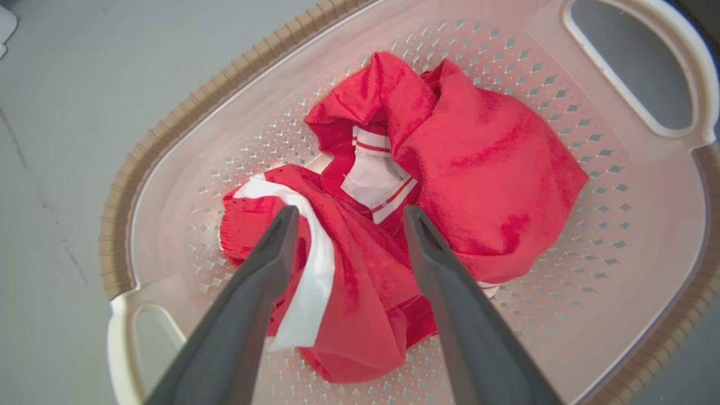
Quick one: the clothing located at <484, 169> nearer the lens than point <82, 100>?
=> Yes
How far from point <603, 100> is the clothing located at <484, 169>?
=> About 8.3 centimeters
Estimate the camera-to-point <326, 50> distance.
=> About 16.2 centimeters
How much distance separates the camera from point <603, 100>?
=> About 16.0 centimeters
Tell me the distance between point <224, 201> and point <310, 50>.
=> About 11.8 centimeters
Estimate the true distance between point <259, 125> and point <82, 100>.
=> About 28.1 centimeters
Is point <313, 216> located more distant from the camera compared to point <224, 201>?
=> No
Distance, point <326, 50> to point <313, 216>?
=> About 9.9 centimeters
